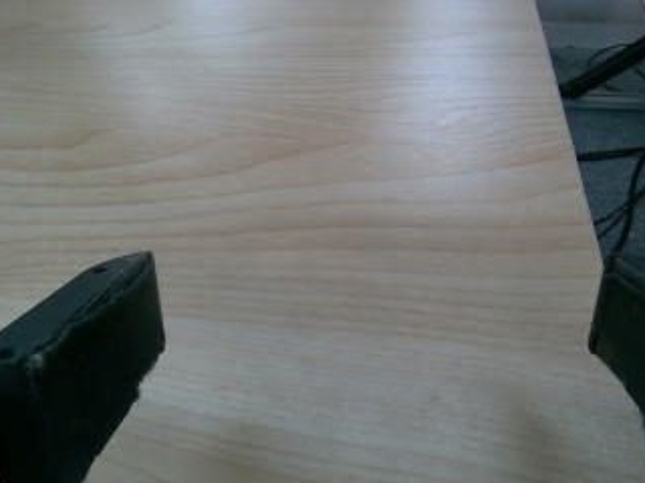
How far into the scene is pixel (x=371, y=339), counting from the camera?
Estimated at 12.5 cm.
How far into the scene is pixel (x=643, y=51), counting from the camera?
Estimated at 107.3 cm.
How far into the scene is pixel (x=637, y=331), counting from the camera?
Estimated at 7.3 cm.
How far into the scene is pixel (x=385, y=23), counting from the camera?
Estimated at 24.0 cm.
How far into the scene is pixel (x=234, y=127), counting from the camera?
Estimated at 19.2 cm.
How far into the scene is pixel (x=25, y=272), counting from the camera?
Estimated at 15.2 cm.
Give me the range from the camera to pixel (x=468, y=437).
Looks like 10.7 cm.
Kindly provide the distance between pixel (x=468, y=437) and pixel (x=371, y=339).
Straight line: 3.5 cm.
